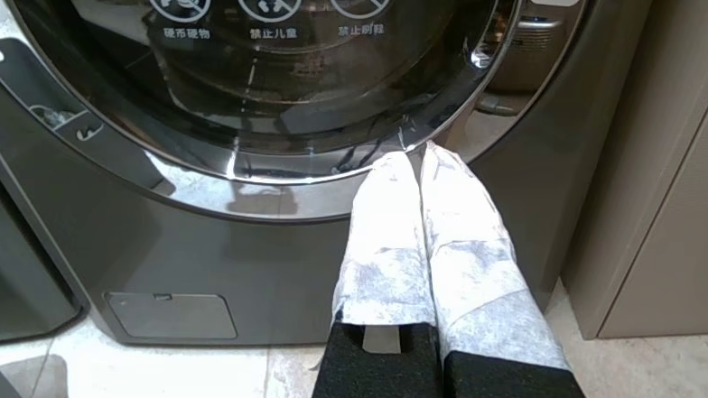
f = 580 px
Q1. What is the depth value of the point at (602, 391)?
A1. roughly 82.1 cm

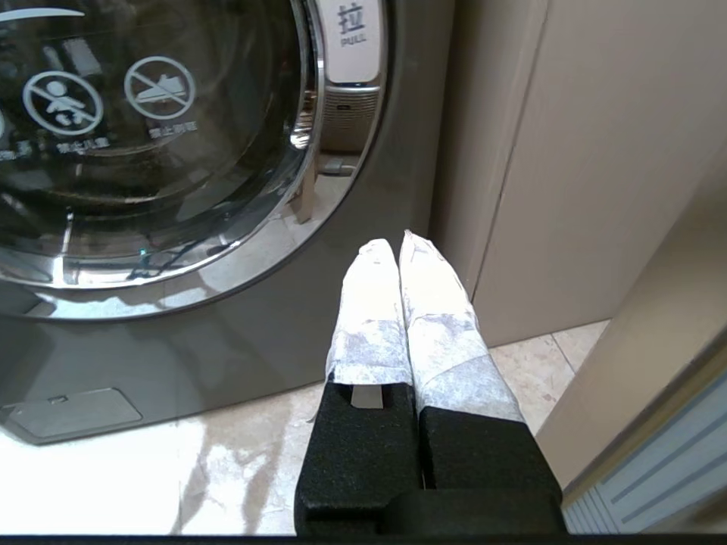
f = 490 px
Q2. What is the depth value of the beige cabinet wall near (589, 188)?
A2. roughly 61.8 cm

